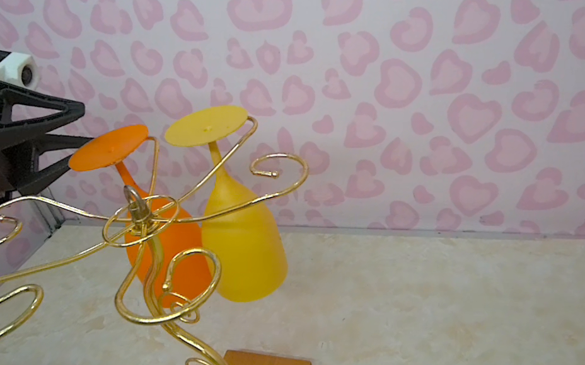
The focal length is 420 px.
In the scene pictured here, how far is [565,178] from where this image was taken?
0.62 meters

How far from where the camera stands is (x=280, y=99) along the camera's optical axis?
0.69 metres

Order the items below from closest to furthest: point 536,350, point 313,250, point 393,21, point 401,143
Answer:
point 536,350, point 393,21, point 401,143, point 313,250

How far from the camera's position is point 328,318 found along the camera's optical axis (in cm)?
61.4

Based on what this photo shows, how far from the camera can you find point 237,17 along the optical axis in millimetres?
641

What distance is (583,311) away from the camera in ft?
1.77

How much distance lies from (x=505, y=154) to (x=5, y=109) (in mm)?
626

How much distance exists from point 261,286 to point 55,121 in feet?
0.77

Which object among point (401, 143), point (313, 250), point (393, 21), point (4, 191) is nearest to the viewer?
point (4, 191)

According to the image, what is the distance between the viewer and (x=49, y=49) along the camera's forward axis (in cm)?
76.7

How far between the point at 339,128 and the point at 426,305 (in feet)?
0.94

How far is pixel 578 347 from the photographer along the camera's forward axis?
503mm

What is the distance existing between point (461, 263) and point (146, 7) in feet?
2.04

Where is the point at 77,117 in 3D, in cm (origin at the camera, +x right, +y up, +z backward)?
(-19.1, 5.5, -38.6)

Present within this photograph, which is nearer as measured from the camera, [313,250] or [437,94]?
[437,94]

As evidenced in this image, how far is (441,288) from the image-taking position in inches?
24.20

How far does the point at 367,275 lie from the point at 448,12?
1.238 ft

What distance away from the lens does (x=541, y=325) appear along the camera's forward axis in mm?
535

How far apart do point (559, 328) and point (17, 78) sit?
0.67m

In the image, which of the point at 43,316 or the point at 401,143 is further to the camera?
the point at 43,316

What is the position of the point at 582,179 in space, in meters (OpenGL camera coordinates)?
(0.432, 0.006, -0.612)

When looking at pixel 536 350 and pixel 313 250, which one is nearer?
pixel 536 350

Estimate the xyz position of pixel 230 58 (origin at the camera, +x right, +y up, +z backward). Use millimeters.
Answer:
(-98, 188, -680)
